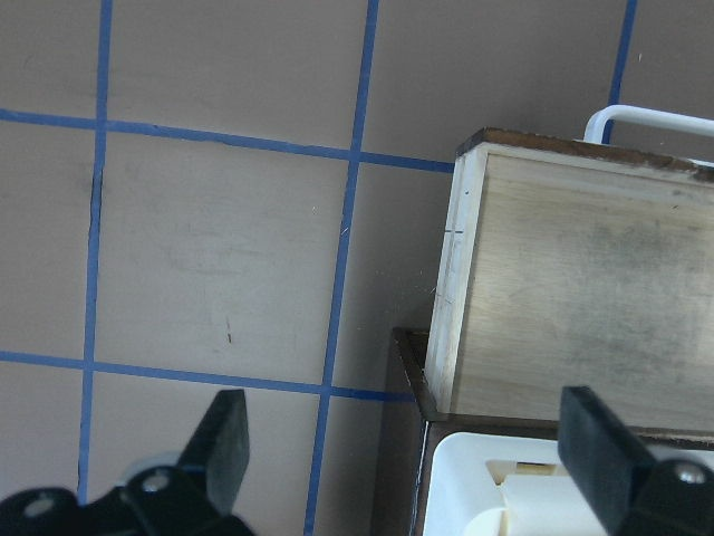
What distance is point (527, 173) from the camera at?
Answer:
Around 14.4 in.
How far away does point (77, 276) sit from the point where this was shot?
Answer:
Around 20.0 in.
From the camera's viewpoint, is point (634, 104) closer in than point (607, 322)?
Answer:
No.
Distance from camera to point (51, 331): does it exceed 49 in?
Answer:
No.
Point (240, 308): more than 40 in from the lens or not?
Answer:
No.
